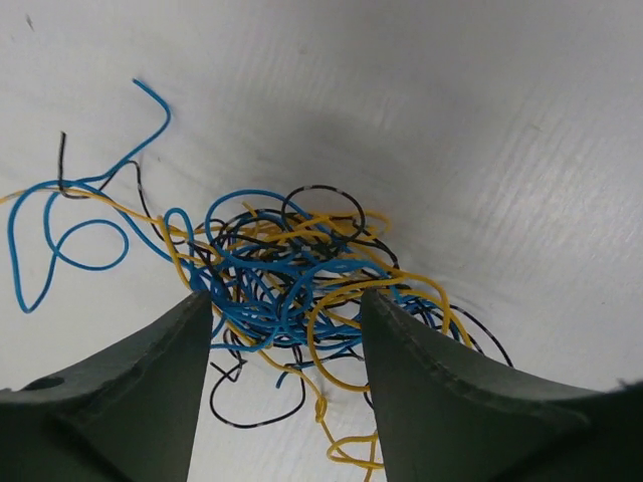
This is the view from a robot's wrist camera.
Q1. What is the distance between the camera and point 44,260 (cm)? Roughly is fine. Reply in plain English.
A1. The image puts point 44,260 at a depth of 23 cm.

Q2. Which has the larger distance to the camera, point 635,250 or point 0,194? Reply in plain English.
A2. Looking at point 635,250 and point 0,194, the one further back is point 0,194.

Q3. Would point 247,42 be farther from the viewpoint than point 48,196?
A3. No

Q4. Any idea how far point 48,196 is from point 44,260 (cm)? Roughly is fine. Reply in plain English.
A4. Between point 48,196 and point 44,260, the distance is 4 cm.

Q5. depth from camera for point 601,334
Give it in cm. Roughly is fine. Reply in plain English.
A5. In camera coordinates, point 601,334 has a depth of 18 cm.

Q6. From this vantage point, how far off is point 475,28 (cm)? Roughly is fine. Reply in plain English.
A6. Point 475,28 lies at roughly 16 cm from the camera.

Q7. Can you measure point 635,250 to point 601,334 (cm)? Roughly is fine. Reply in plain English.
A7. The distance of point 635,250 from point 601,334 is about 4 cm.

